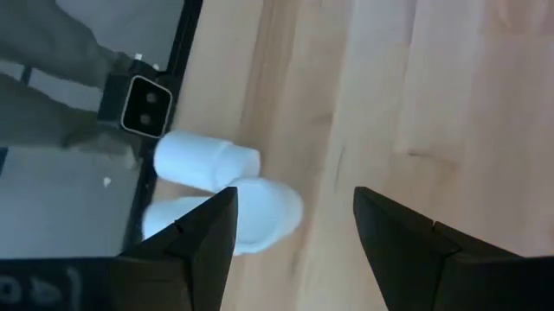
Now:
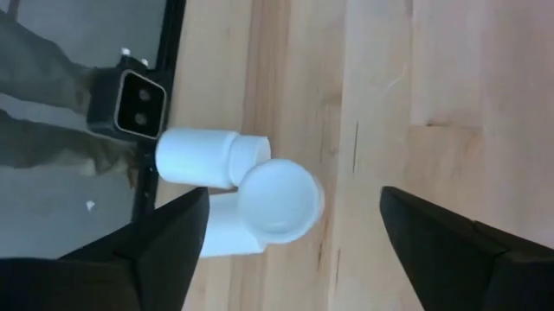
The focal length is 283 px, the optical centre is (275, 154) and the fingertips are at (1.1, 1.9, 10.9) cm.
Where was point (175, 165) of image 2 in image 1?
[171, 165]
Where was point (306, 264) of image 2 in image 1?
[279, 271]
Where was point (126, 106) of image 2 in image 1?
[133, 108]
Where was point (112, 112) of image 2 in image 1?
[119, 113]
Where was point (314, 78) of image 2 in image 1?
[309, 99]
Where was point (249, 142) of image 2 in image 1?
[239, 154]
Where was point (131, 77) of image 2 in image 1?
[140, 81]
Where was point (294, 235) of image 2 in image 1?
[259, 247]
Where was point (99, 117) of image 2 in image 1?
[106, 116]
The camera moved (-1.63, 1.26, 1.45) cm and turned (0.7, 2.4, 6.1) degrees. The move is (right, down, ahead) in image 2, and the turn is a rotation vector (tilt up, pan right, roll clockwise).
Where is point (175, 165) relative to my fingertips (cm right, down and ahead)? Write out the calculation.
In image 1: (171, 165)
Lens distortion: small
Without the rotation = (171, 165) rotated by (-0.7, -2.4, -6.1) degrees = (159, 180)
Shift in x = 159 − 175 = -16 px
Pixels from centre = 159 − 275 = -116 px
Depth = (focal length × move right − pixels from centre × move ahead) / shift = (283 × (-1.63) − (-116) × 1.45) / (-16) = (-461.29 − (-168.2)) / (-16) = -293.09 / (-16) = 18.3 cm
Right of the camera = (x − centre x) × depth / focal length = (175 − 275) × 18.3 / 283 = -6.5 cm
Down from the camera = (y − centre y) × depth / focal length = (165 − 154) × 18.3 / 283 = 0.7 cm
Offset = (right, down, depth) − fingertips = (-6.5, 0.7, 18.3) − (1.1, 1.9, 10.9) = (-7.6, -1.2, 7.4) cm
Between the fingers? no
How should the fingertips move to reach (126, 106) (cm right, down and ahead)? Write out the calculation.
In image 1: (133, 108)
Lens distortion: small
Without the rotation = (133, 108) rotated by (-0.7, -2.4, -6.1) degrees = (114, 127)
Shift in y = 127 − 106 = 21 px
Pixels from centre = 127 − 154 = -27 px
Depth = (focal length × move down − pixels from centre × move ahead) / shift = (283 × 1.26 − (-27) × 1.45) / 21 = (356.58 − (-39.15)) / 21 = 395.73 / 21 = 18.8 cm
Right of the camera = (x − centre x) × depth / focal length = (126 − 275) × 18.8 / 283 = -9.9 cm
Down from the camera = (y − centre y) × depth / focal length = (106 − 154) × 18.8 / 283 = -3.2 cm
Offset = (right, down, depth) − fingertips = (-9.9, -3.2, 18.8) − (1.1, 1.9, 10.9) = (-11.0, -5.1, 7.9) cm
Between the fingers? no
